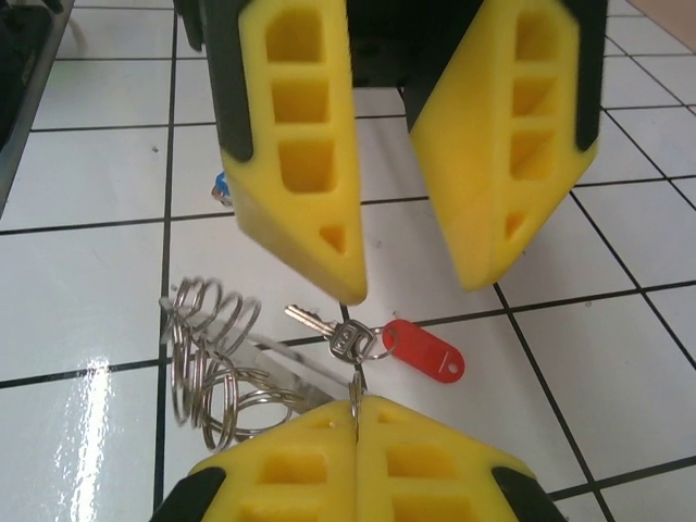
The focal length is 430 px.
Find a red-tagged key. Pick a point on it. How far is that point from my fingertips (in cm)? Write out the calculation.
Where the fingertips would meet: pixel (357, 424), depth ≈ 9.3 cm
Red-tagged key: pixel (419, 348), depth ≈ 23.7 cm
Ahead = object depth - fingertip depth = 23.7 - 9.3 = 14.4 cm
Right of the fingertips ≈ 3.7 cm
Down from the fingertips ≈ 1.1 cm
Straight-line distance = sqrt(ahead^2 + right^2 + down^2) = sqrt(14.4^2 + 3.7^2 + 1.1^2) = 14.9 cm
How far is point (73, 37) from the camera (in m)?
0.39
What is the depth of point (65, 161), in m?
0.30
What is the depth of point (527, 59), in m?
0.10
